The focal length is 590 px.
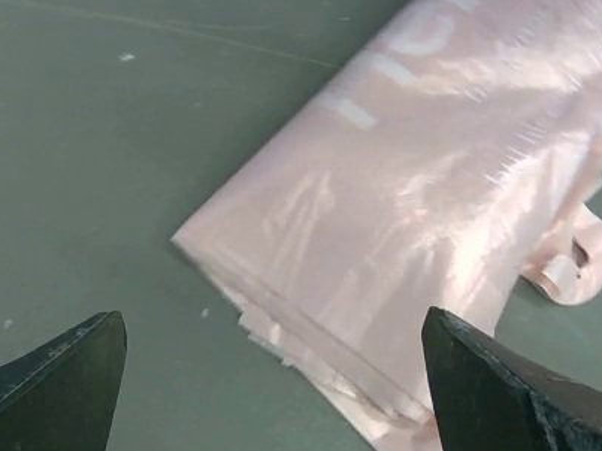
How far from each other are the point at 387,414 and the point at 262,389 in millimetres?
68

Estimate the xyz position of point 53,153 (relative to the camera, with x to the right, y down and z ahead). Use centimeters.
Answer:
(-14.2, -4.2, 32.8)

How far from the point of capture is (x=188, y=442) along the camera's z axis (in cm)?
30.1

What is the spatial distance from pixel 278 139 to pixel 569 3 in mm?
182

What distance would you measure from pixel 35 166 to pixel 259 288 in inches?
5.74

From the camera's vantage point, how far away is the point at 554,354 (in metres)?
0.338

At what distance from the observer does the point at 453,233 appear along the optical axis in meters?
0.302

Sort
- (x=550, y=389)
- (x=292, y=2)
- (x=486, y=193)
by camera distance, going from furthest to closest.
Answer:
(x=292, y=2)
(x=486, y=193)
(x=550, y=389)

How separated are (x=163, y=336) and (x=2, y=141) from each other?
0.146 m

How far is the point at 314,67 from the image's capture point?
361mm

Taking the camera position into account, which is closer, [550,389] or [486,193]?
[550,389]

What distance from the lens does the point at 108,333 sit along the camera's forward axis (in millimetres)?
134

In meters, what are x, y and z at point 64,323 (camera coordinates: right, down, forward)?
(-0.128, 0.053, 0.307)

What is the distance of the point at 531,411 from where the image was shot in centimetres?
8.8

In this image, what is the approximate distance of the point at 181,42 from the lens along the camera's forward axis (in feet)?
1.160

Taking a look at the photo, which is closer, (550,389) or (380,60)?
(550,389)

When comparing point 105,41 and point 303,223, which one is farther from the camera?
point 105,41

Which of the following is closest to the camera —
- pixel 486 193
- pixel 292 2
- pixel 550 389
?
pixel 550 389

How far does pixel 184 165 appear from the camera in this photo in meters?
0.336

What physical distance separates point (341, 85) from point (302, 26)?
6.1 cm

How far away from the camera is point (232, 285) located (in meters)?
0.320

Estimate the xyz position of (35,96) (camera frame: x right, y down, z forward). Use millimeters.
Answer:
(-155, -76, 334)

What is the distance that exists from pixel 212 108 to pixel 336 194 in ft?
0.310
